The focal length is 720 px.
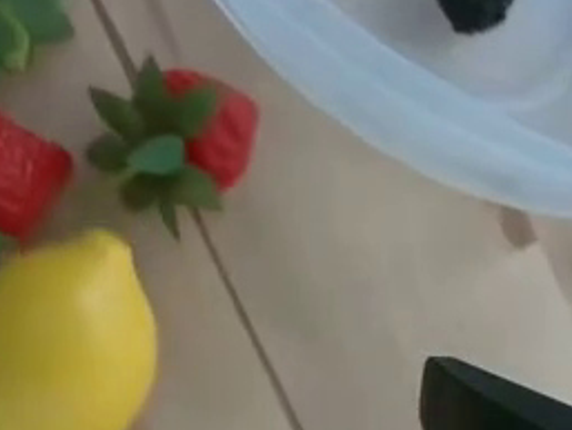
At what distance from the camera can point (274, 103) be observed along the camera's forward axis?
0.197 meters

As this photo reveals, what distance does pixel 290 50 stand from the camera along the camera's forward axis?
0.157 meters

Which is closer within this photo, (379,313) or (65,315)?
(65,315)

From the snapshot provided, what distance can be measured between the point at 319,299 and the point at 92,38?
9.0 cm

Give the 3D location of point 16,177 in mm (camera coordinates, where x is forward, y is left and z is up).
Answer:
(150, 58, 8)

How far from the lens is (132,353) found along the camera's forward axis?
0.152 metres

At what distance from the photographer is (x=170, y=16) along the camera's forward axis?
19.0cm

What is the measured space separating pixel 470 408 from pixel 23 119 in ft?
0.419

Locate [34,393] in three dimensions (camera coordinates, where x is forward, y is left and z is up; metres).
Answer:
(0.141, 0.052, -0.036)

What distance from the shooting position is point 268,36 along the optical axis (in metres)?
0.156

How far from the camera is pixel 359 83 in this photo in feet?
0.522

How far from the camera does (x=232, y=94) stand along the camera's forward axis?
16.9cm

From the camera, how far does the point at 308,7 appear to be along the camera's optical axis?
15.4 cm

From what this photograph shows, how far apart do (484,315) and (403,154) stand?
6.8cm

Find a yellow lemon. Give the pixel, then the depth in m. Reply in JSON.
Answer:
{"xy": [56, 357], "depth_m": 0.141}

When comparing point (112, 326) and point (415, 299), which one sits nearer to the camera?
point (112, 326)

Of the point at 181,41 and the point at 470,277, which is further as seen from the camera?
the point at 470,277

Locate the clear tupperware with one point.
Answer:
[519, 45]

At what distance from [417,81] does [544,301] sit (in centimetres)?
9.0
